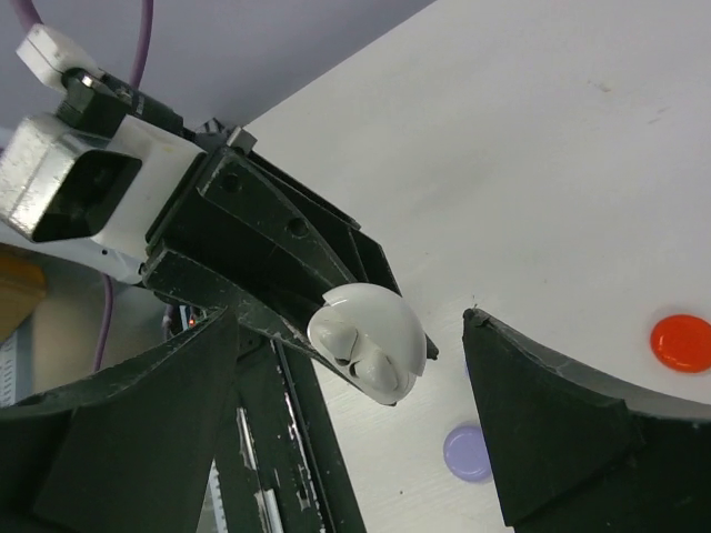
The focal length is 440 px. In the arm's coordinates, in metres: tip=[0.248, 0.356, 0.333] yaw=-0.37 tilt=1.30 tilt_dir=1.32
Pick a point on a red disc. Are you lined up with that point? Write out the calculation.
Red disc: pixel (680, 339)
Going straight down, the gripper lands at: (358, 322)
Offset right in the picture ≈ 0.179 m
Offset up in the picture ≈ 0.040 m, ignoring height (the point only appears below the landing spot because of the viewpoint)
Picture right, in the arm's axes = (cos(yaw), sin(yaw)) = (cos(-0.37), sin(-0.37)) = (0.932, -0.362)
Picture up, in the arm's axes = (-sin(yaw), cos(yaw)) = (0.362, 0.932)
Move = offset right × picture right + offset up × picture up = 0.179 × (0.932, -0.362) + 0.040 × (0.362, 0.932) = (0.181, -0.028) m
Goal = tip + move = (0.248, 0.356) + (0.181, -0.028) = (0.429, 0.328) m
Distance to move = √(0.181² + (-0.028)²) = 0.183 m
Lined up (within 0.02 m)? 0.183 ≥ 0.02, so no
